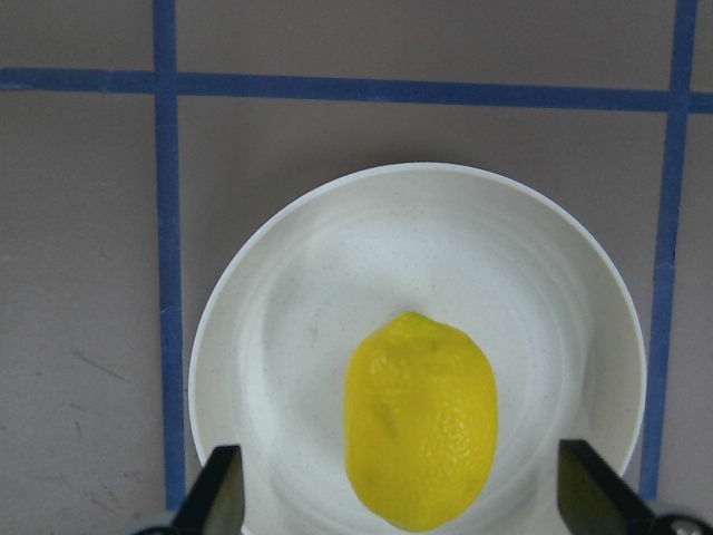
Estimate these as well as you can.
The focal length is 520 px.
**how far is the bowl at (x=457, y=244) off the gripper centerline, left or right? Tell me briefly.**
Maybe 0.033 m to the right.

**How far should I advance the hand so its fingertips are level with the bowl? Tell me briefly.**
That'd be 0.085 m.

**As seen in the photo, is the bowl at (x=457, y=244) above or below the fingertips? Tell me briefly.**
In the photo, the bowl at (x=457, y=244) is above the fingertips.

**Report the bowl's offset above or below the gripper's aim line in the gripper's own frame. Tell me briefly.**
Around 0.059 m up, I think.

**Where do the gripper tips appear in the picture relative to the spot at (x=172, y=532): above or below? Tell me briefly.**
The gripper tips appear above the spot at (x=172, y=532) in the picture.

